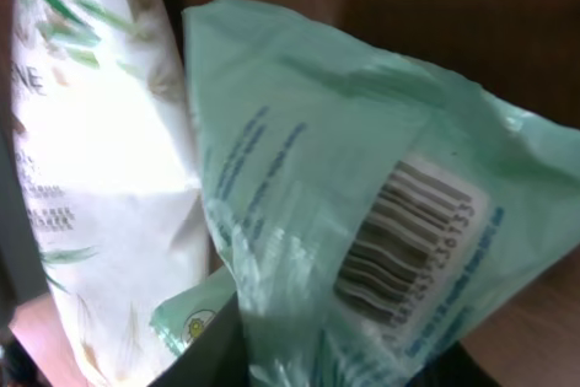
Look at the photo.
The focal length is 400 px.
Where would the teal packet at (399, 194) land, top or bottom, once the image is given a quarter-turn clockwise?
Bottom
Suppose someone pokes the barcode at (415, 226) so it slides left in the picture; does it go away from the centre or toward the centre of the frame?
Toward the centre
